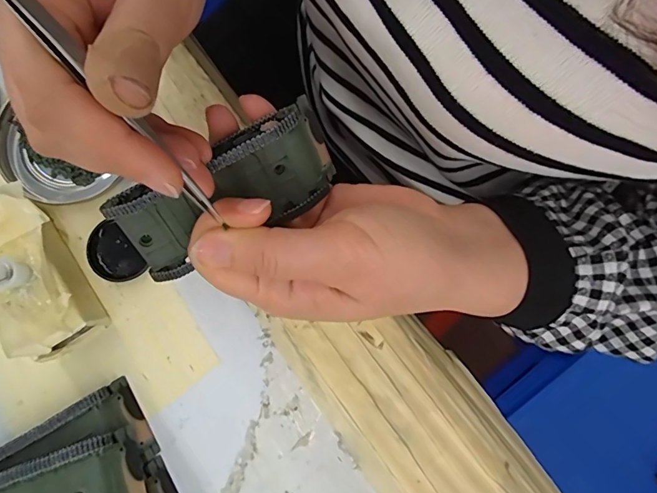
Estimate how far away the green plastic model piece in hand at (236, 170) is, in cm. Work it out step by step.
Edge pixels: (90, 265), (321, 141)
Actual span ~ 11.5 cm
Span in the image = sqrt((321 - 90)**2 + (265 - 141)**2) = 262 px
Focal length ~ 440 px
Depth = focal length * actual span / span in the image = 440 * 11.5 / 262 = 19.3 cm
